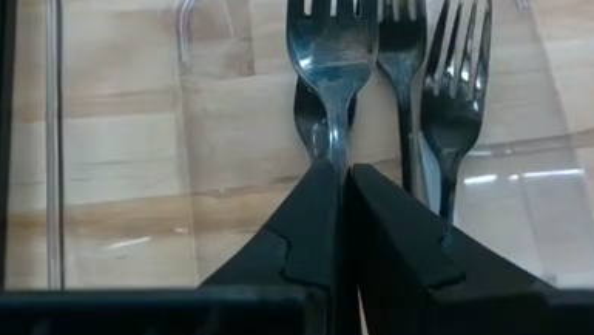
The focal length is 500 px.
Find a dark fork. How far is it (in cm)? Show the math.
Pixel: (452, 107)
Opposite edges: (421, 103), (484, 111)
Apparent size = √((484 − 421)² + (111 − 103)²) = 64 px
Real size ≈ 2.4 cm
Distance from the camera = focal length × real size / apparent size = 500 × 2.4 / 64 = 18.8 cm
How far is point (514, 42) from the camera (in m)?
0.20
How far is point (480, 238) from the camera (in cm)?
18.2
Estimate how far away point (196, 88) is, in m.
0.20
